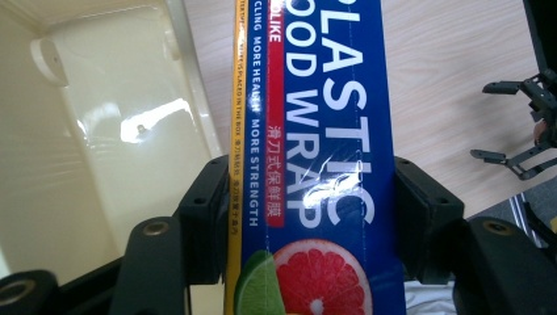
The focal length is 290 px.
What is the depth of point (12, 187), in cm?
21.5
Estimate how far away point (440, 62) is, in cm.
43.6
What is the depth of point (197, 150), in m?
0.362
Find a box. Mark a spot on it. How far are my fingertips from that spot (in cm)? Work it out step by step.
Where the fingertips would meet: pixel (303, 176), depth ≈ 11.4 cm
Box: pixel (314, 265), depth ≈ 8.0 cm
Ahead = object depth - fingertip depth = 8.0 - 11.4 = -3.4 cm
Right of the fingertips ≈ 0.1 cm
Down from the fingertips ≈ 2.3 cm
Distance = sqrt(ahead^2 + right^2 + down^2) = sqrt((-3.4)^2 + 0.1^2 + 2.3^2) = 4.1 cm
